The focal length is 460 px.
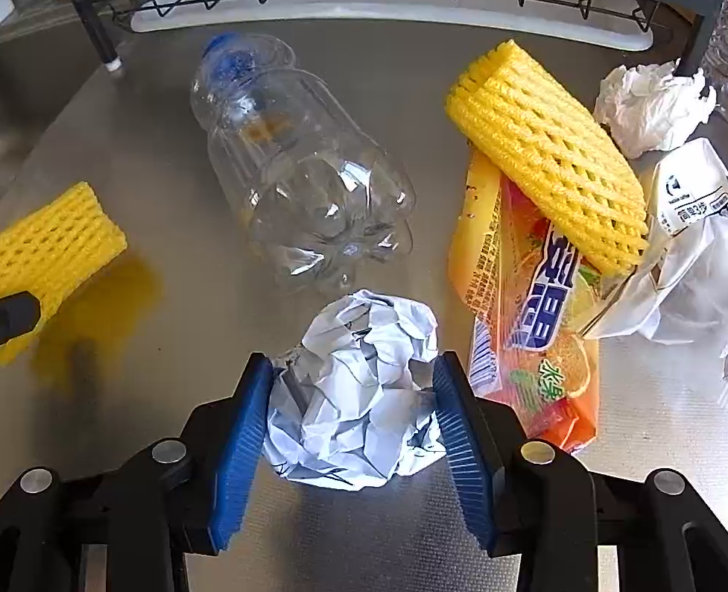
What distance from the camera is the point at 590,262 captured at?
156 mm

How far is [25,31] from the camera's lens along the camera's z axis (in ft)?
1.38

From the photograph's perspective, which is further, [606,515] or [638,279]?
[638,279]

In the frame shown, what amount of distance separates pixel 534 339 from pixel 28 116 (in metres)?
0.81

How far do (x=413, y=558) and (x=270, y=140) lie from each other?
0.490ft

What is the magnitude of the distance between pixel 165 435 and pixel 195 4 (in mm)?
267

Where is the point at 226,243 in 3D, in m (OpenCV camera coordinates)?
(-0.061, -0.023, 0.197)

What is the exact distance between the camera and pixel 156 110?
0.25 metres

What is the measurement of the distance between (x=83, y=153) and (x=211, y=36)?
0.424 ft

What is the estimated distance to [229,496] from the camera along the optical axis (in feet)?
0.24

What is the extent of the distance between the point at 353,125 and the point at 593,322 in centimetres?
10.8

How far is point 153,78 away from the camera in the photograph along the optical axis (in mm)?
270

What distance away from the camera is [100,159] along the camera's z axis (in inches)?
9.32

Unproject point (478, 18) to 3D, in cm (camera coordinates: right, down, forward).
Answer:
(6.6, -15.5, 21.9)

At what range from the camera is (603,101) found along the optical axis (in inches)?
7.92

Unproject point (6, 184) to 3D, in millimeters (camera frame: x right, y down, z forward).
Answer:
(-594, -170, 574)

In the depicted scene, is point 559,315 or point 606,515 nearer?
point 606,515

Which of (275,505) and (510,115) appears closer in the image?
(510,115)

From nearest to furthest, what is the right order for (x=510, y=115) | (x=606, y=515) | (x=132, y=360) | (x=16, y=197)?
(x=606, y=515) → (x=510, y=115) → (x=132, y=360) → (x=16, y=197)

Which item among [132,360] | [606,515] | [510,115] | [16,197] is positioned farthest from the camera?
[16,197]

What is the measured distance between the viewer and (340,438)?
106 mm

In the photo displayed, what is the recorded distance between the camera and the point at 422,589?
128 millimetres

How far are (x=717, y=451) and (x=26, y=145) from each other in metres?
0.91
